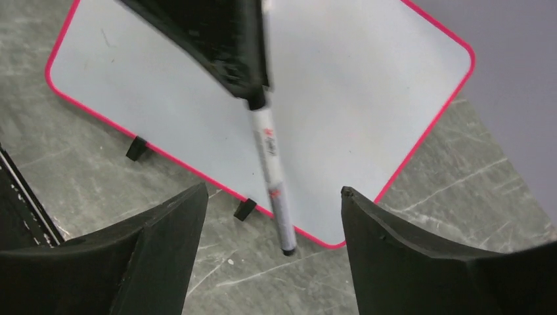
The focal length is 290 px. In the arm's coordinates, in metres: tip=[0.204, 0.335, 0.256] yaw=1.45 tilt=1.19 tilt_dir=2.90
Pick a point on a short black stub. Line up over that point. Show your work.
Short black stub: pixel (138, 147)
Where the gripper would land: (269, 194)
Offset right in the image ≈ -0.110 m
Offset up in the image ≈ 0.082 m
Image right, in the arm's axes = (cos(yaw), sin(yaw)) = (cos(1.45), sin(1.45)) = (0.121, 0.993)
Image up, in the arm's axes = (-sin(yaw), cos(yaw)) = (-0.993, 0.121)
Move = offset right × image right + offset up × image up = -0.110 × (0.121, 0.993) + 0.082 × (-0.993, 0.121) = (-0.095, -0.099) m
Goal = tip + move = (0.204, 0.335) + (-0.095, -0.099) = (0.109, 0.236) m
Distance to move = √((-0.095)² + (-0.099)²) = 0.137 m
Lined up before moving (within 0.02 m)? 0.137 ≥ 0.02, so no
